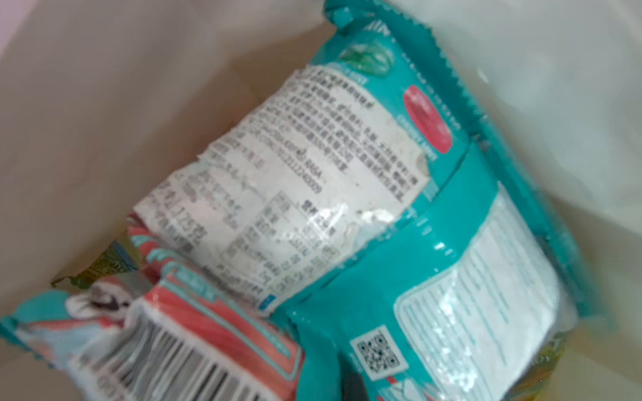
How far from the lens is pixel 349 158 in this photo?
0.266 feet

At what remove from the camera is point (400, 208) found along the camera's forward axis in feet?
0.28

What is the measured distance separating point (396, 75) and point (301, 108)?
2.4 cm

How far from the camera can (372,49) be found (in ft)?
0.27

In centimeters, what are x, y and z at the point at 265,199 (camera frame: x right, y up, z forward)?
(-1.3, 0.0, 8.1)

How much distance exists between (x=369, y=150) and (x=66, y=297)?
69mm

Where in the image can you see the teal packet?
[380,233]

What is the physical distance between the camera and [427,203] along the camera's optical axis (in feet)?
0.28

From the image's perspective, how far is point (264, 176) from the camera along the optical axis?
82mm

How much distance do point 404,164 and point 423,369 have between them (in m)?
0.06

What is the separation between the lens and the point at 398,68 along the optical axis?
82mm

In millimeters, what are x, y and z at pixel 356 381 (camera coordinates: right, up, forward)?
(9, -44, 89)

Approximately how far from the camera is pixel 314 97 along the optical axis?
0.272 ft

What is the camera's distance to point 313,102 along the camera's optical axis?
0.271 feet
